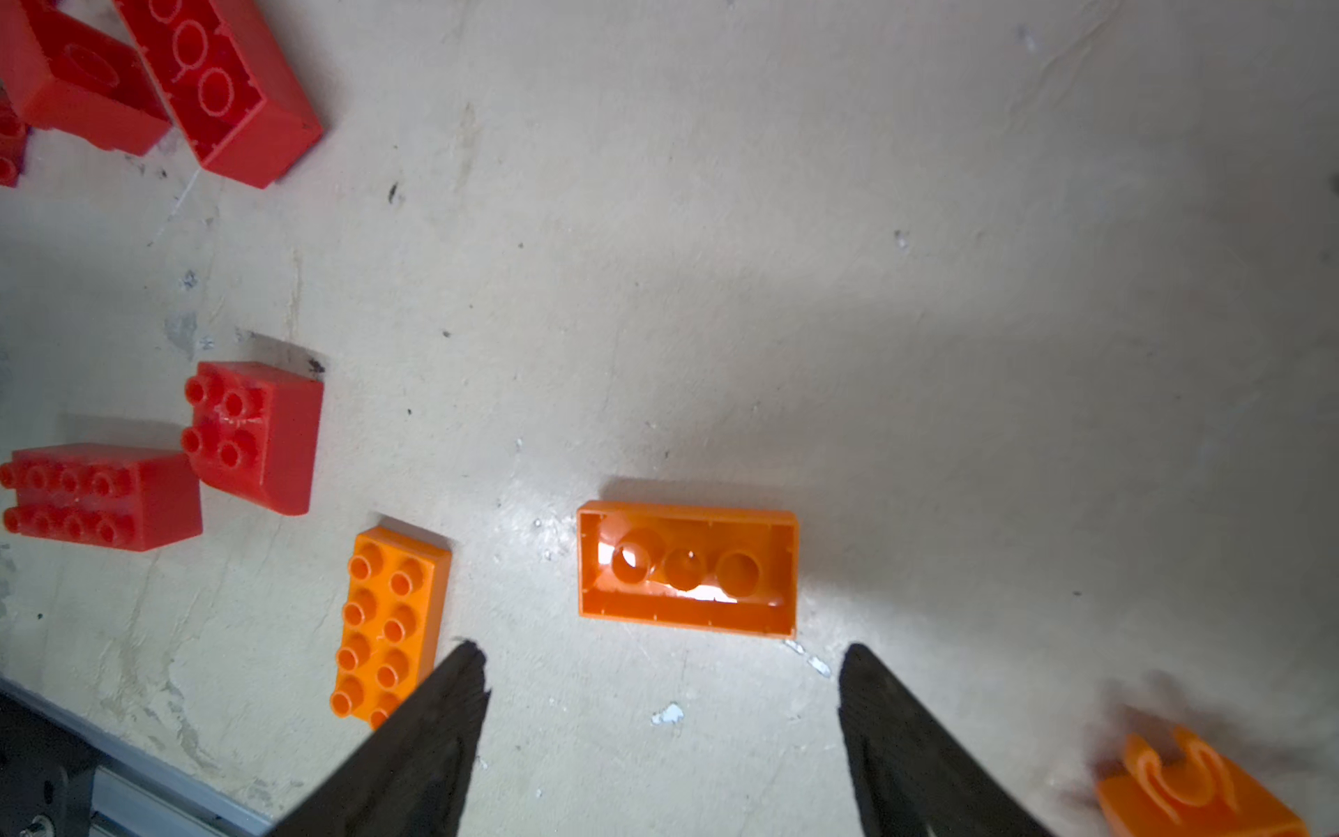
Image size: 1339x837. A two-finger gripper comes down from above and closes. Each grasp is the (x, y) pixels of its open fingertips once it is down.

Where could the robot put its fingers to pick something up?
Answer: [[252, 541], [280, 315]]

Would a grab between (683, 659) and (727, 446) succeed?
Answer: Yes

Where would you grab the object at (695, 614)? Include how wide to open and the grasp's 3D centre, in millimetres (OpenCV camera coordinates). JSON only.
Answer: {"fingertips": [[687, 462], [687, 643]], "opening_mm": 54, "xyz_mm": [8, 41, 146]}

